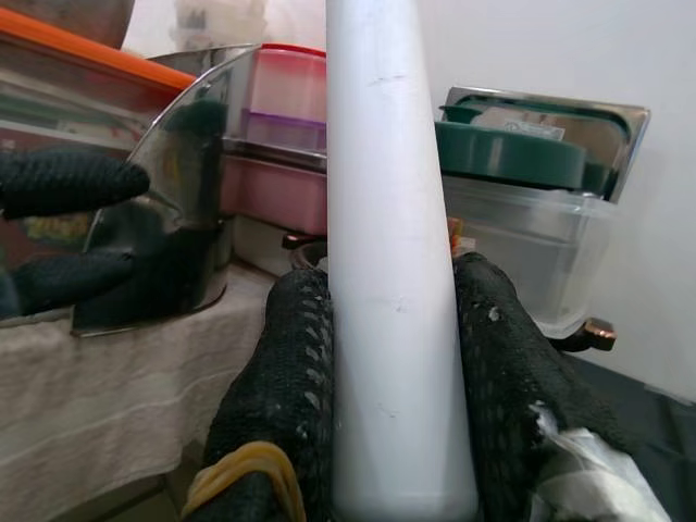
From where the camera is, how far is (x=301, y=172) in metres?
0.67

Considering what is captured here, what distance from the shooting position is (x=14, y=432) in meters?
0.41

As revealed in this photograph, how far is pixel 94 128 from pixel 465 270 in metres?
0.47

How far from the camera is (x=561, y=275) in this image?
461 mm

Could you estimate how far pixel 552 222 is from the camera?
1.485 ft

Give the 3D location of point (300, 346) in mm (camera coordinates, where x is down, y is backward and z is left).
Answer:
(14, -68, 8)

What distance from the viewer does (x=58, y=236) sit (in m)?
0.43

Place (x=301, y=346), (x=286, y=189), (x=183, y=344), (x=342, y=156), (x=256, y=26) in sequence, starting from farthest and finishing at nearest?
(x=256, y=26)
(x=286, y=189)
(x=183, y=344)
(x=342, y=156)
(x=301, y=346)

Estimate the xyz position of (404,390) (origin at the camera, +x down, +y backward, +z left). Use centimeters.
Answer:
(2.3, -7.4, -0.9)

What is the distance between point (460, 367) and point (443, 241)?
0.03 meters

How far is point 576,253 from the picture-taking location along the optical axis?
1.480ft

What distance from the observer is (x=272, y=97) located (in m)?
0.72

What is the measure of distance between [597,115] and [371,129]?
654 mm

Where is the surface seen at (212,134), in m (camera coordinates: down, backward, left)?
(-0.144, -0.522, 0.165)

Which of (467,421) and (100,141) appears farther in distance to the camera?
(100,141)

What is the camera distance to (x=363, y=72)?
94 millimetres

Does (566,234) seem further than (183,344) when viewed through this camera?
No

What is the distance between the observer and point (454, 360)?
0.08 m

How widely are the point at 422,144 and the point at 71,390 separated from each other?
492mm

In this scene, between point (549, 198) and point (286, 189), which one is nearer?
point (549, 198)

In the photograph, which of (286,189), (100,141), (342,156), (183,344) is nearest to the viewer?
(342,156)

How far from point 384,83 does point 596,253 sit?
501 millimetres

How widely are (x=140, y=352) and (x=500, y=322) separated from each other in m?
0.52
